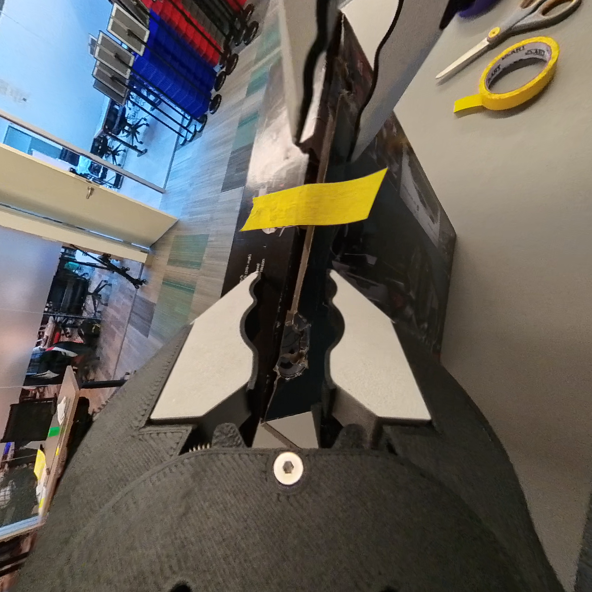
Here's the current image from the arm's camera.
Between the point at 322,363 and the point at 128,107, the one more in the foreground is the point at 322,363.
Between the point at 467,388 and the point at 13,294, the one more in the foreground is the point at 467,388.
Between the point at 279,395 and the point at 513,139, the one more in the foreground is the point at 279,395.
The distance from the camera to the point at 156,400 is 0.067 metres.
